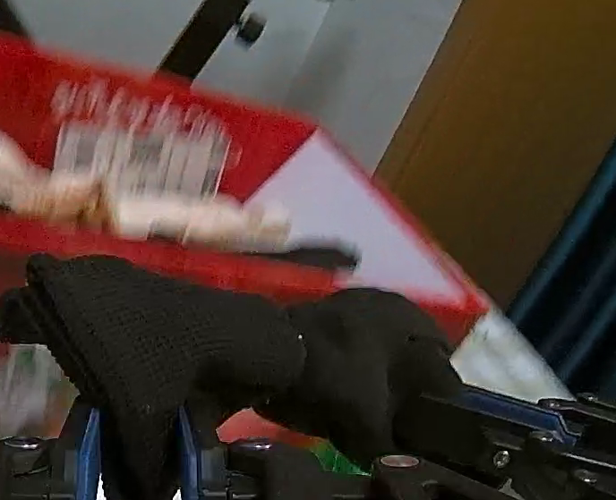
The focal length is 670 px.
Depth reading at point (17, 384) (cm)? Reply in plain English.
Measured from the camera, point (17, 384) is 26.1 centimetres away.
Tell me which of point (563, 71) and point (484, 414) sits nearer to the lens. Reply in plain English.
When point (563, 71) and point (484, 414) are compared by distance to the camera, the closer is point (484, 414).
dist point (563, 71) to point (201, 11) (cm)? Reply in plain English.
The real-world distance between point (563, 71) and point (201, 11) is approximately 57.4 centimetres.
